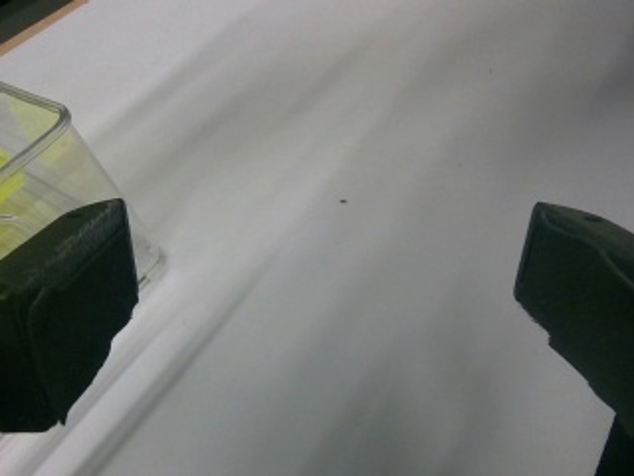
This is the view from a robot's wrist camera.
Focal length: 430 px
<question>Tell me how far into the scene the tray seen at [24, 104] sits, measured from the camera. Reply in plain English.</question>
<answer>Looking through the camera, the tray seen at [24, 104] is about 5.8 in away.</answer>
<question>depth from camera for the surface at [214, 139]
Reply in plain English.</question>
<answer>In camera coordinates, the surface at [214, 139] has a depth of 9.5 in.</answer>
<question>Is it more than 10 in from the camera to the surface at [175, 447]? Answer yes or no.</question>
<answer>No</answer>
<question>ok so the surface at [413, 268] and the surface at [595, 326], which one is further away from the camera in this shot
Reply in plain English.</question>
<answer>As for the surface at [413, 268] and the surface at [595, 326], the farther away is the surface at [413, 268].</answer>
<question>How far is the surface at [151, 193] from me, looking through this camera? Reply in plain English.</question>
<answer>Measured from the camera, the surface at [151, 193] is 8.7 in away.</answer>
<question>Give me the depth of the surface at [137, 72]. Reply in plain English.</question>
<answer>The surface at [137, 72] is at a depth of 12.2 in.</answer>
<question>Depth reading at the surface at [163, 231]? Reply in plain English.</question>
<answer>From the viewpoint of this photo, the surface at [163, 231] is 8.0 in away.</answer>
